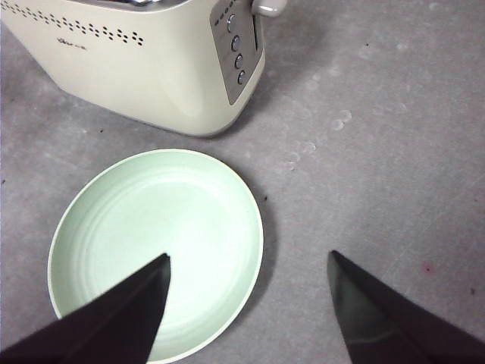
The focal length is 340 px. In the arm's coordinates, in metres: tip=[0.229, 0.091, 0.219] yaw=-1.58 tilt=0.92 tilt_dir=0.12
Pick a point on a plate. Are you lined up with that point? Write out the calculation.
Plate: pixel (176, 202)
Spot straight below the gripper: (283, 335)
Gap right in the image ~ -0.106 m
Gap up in the image ~ 0.125 m
Image right, in the arm's axes = (cos(yaw), sin(yaw)) = (cos(-1.58), sin(-1.58)) = (-0.009, -1.000)
Image up, in the arm's axes = (-sin(yaw), cos(yaw)) = (1.000, -0.009)
Move = gap right * image right + gap up * image up = -0.106 * (-0.009, -1.000) + 0.125 * (1.000, -0.009) = (0.126, 0.105) m
Goal = tip + move = (0.229, 0.091) + (0.126, 0.105) = (0.355, 0.196) m
Distance to move = sqrt(0.126**2 + 0.105**2) = 0.164 m
Lined up (within 0.02 m)? 0.164 >= 0.02, so no
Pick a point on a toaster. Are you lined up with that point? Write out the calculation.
Toaster: pixel (172, 64)
Spot straight below the gripper: (283, 335)
Gap right in the image ~ -0.075 m
Gap up in the image ~ 0.185 m
Image right, in the arm's axes = (cos(yaw), sin(yaw)) = (cos(-1.58), sin(-1.58)) = (-0.009, -1.000)
Image up, in the arm's axes = (-sin(yaw), cos(yaw)) = (1.000, -0.009)
Move = gap right * image right + gap up * image up = -0.075 * (-0.009, -1.000) + 0.185 * (1.000, -0.009) = (0.186, 0.073) m
Goal = tip + move = (0.229, 0.091) + (0.186, 0.073) = (0.415, 0.164) m
Distance to move = sqrt(0.186**2 + 0.073**2) = 0.200 m
Lined up (within 0.02 m)? 0.200 >= 0.02, so no
